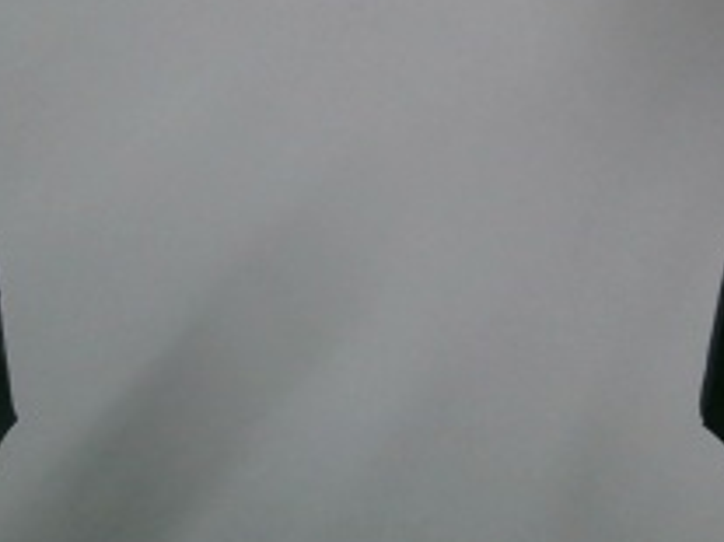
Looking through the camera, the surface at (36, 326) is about 14.8 cm away.
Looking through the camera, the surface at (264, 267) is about 16.8 cm away.
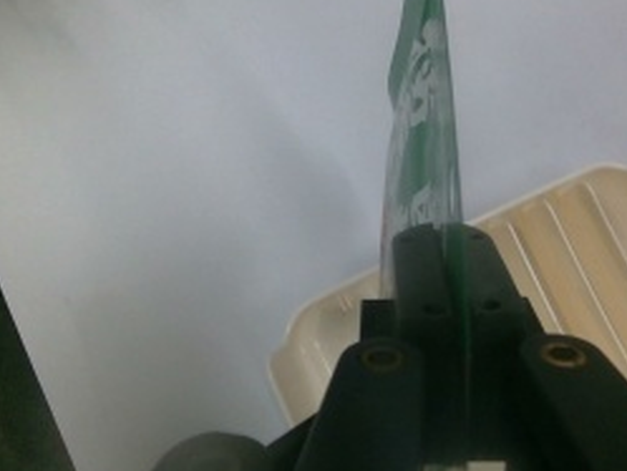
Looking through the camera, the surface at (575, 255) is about 31.8 cm away.
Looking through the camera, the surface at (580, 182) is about 30.2 cm away.
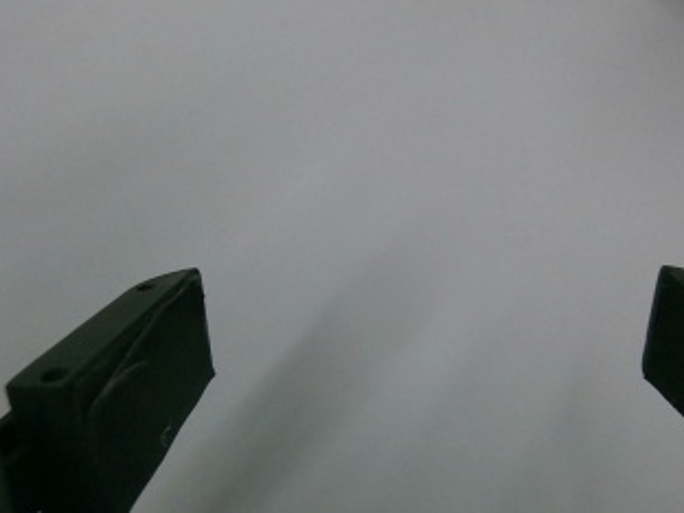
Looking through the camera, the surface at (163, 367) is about 7.8 cm away.
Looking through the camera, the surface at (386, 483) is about 14.0 cm away.
